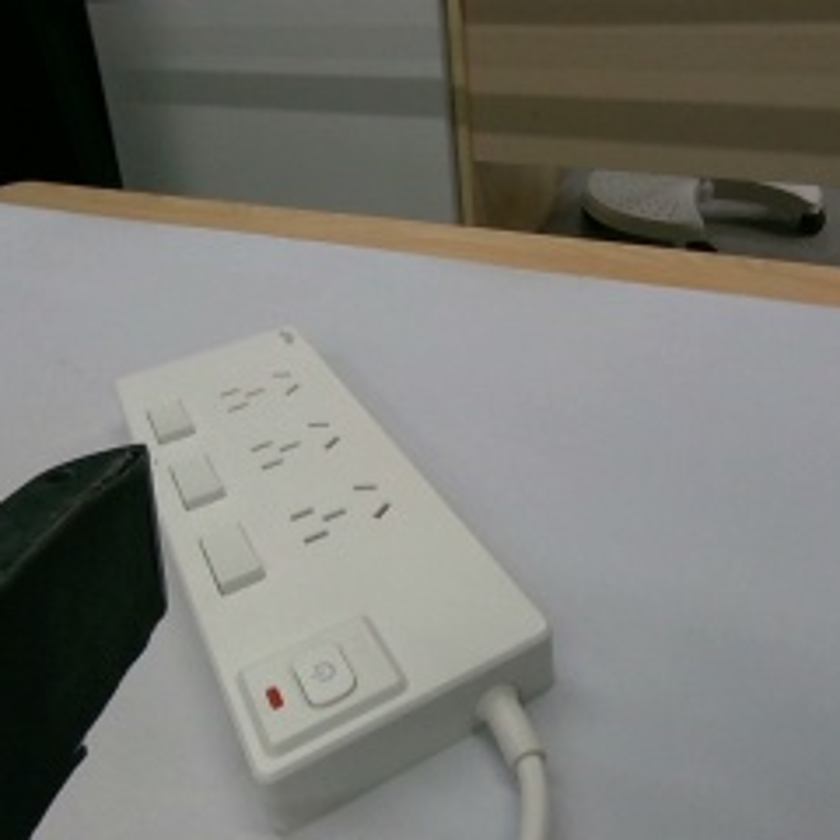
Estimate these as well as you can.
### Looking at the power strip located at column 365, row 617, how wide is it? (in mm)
82 millimeters

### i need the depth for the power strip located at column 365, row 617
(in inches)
8.4 inches

